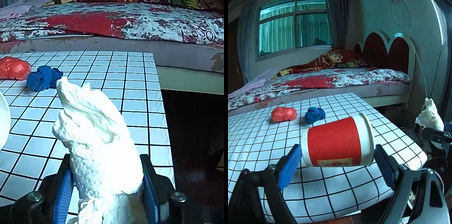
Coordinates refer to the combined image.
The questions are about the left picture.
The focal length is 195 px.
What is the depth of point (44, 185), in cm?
8.4
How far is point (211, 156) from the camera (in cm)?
72.0
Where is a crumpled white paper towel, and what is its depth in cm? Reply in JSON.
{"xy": [99, 138], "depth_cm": 9.5}
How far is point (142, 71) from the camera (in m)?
0.457
